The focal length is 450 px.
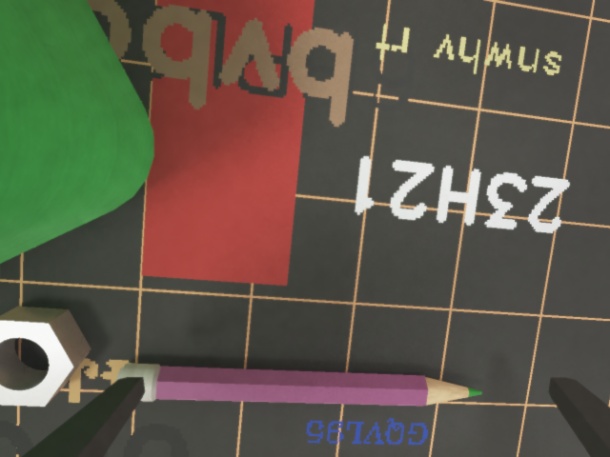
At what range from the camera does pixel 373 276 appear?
0.117m

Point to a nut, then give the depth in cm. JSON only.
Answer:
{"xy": [11, 372], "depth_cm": 11.0}

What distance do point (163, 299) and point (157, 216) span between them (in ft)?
0.067

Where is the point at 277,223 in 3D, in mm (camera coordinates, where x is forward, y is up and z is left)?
(114, 1, 7)

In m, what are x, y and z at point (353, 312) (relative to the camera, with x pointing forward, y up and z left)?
(0.118, -0.022, -0.013)

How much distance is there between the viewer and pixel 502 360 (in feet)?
0.403

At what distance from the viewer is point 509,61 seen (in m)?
0.112

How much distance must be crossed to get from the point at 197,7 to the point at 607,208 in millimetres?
117

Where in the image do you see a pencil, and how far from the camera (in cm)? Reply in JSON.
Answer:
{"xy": [291, 386], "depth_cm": 11.1}

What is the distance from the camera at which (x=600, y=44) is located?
11.2cm

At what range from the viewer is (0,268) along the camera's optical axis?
0.366 ft

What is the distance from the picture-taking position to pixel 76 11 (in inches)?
3.60

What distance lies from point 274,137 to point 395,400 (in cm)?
7.2

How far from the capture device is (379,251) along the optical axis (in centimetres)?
11.6

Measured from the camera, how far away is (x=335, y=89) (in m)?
0.110

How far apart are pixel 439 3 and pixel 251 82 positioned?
50 mm
